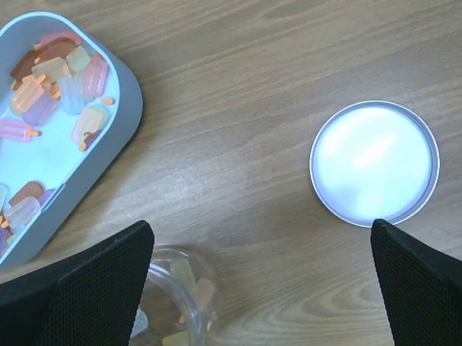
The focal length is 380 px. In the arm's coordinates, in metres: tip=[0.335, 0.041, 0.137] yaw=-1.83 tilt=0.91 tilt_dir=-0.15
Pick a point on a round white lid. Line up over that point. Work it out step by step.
Round white lid: at (375, 163)
Spot straight below the gripper: (289, 212)
Gap right in the image ≈ 0.060 m
Gap up in the image ≈ 0.034 m
Image right, in the arm's axes = (cos(yaw), sin(yaw)) = (cos(-1.83), sin(-1.83)) = (-0.256, -0.967)
Image up, in the arm's axes = (-sin(yaw), cos(yaw)) = (0.967, -0.256)
Move = gap right × image right + gap up × image up = 0.060 × (-0.256, -0.967) + 0.034 × (0.967, -0.256) = (0.018, -0.067) m
Goal = tip + move = (0.335, 0.041) + (0.018, -0.067) = (0.353, -0.026) m
Length of the move = √(0.018² + (-0.067)²) = 0.069 m
Lined up before moving (within 0.02 m)? 0.069 ≥ 0.02, so no
